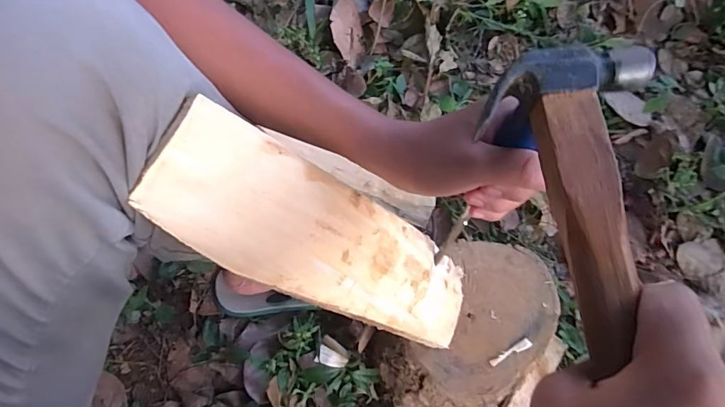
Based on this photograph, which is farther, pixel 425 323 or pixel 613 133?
pixel 613 133

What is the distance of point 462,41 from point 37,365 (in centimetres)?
80.5

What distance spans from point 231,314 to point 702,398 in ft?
1.791

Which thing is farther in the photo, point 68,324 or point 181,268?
point 181,268

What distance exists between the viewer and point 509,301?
0.504m

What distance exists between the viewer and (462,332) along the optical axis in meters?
0.492

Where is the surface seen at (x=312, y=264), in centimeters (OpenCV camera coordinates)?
(-3.6, 4.4, 30.6)

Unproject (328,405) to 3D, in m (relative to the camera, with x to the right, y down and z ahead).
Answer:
(-0.044, 0.261, 0.550)

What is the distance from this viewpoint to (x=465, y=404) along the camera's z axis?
47.2 cm

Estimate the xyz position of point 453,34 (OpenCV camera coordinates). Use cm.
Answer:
(17.8, -33.0, 83.2)

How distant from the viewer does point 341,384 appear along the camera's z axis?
565mm

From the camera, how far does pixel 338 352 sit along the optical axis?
0.571m

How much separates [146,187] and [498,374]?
41.3 cm

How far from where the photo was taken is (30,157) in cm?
17.1

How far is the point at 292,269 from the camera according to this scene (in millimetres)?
296

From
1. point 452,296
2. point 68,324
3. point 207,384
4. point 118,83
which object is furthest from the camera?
point 207,384

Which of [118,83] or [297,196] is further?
[297,196]

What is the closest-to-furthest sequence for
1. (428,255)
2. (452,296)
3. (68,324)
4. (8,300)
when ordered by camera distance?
1. (8,300)
2. (68,324)
3. (428,255)
4. (452,296)

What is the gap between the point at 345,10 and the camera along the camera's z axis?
0.740 m

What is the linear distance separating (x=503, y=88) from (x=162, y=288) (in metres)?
0.533

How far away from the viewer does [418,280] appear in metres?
0.393

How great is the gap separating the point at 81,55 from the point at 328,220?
0.591ft
